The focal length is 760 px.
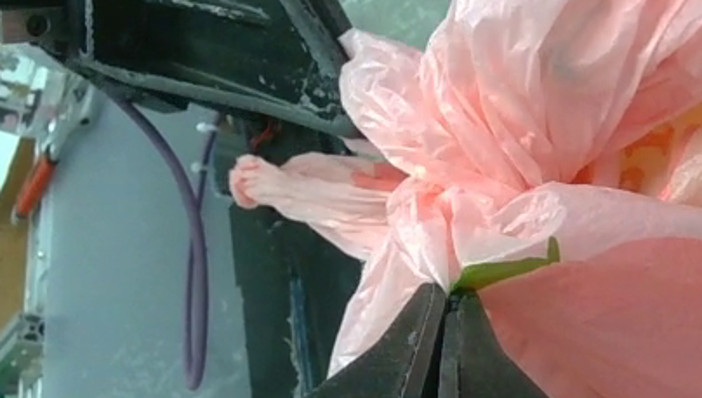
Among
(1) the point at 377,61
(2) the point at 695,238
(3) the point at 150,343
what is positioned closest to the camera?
(2) the point at 695,238

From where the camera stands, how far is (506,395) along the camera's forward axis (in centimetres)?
8.8

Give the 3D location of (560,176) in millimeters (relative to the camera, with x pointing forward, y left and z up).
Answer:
(150, -43, 5)

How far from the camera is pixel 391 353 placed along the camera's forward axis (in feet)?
0.345

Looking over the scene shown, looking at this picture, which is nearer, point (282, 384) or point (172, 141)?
point (282, 384)

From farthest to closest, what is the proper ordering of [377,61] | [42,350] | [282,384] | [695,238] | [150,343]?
[42,350]
[150,343]
[282,384]
[377,61]
[695,238]

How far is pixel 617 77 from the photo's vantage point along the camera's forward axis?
144 mm

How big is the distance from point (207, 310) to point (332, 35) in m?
0.395

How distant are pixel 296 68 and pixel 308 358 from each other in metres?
0.272

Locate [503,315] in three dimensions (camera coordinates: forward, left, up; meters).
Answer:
(0.139, -0.029, -0.022)

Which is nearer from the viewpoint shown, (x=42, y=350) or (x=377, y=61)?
(x=377, y=61)

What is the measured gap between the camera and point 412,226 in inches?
5.92

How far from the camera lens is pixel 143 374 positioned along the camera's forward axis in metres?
0.624

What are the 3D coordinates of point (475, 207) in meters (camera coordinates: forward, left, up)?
(0.145, -0.024, -0.002)

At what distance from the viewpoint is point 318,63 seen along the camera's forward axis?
0.195 meters

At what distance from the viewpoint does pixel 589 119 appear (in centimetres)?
14.7

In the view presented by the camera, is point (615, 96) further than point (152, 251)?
No

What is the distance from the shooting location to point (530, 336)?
140 mm

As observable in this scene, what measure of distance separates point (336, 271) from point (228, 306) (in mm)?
123

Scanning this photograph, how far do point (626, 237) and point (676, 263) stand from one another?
0.012 metres

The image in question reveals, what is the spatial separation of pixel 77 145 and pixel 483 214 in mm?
827

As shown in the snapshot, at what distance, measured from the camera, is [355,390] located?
0.301 feet

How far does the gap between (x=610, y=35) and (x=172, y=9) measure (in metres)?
0.124
